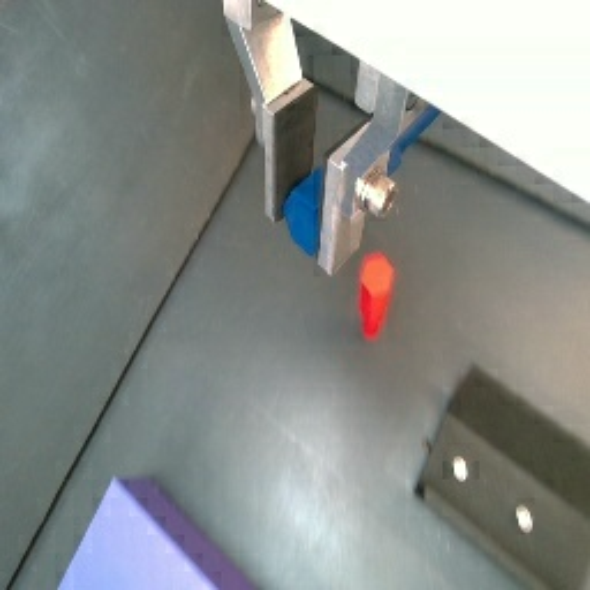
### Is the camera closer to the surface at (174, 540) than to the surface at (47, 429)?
yes

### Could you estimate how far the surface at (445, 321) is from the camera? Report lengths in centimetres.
approx. 32.7 cm

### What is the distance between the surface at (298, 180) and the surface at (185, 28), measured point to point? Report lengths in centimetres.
approx. 27.2 cm

